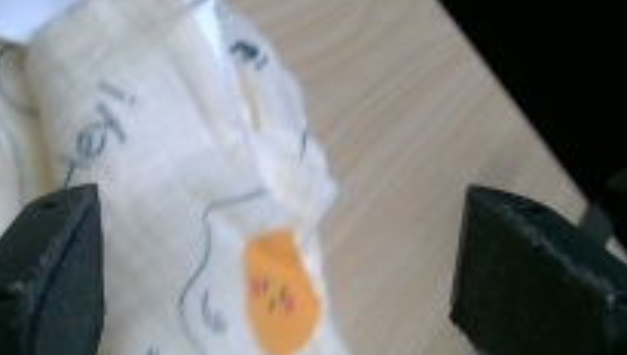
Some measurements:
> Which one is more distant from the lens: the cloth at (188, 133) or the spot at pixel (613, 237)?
The spot at pixel (613, 237) is deeper.
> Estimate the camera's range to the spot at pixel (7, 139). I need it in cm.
Maybe 16.6 cm.
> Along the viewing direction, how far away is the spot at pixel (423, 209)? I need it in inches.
Estimated at 12.6 in.
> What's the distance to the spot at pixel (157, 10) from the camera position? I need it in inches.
The camera is 7.0 in from the spot at pixel (157, 10).
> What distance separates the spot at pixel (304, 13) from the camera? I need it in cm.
The spot at pixel (304, 13) sits about 33.3 cm away.
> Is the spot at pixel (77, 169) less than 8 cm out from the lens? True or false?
false
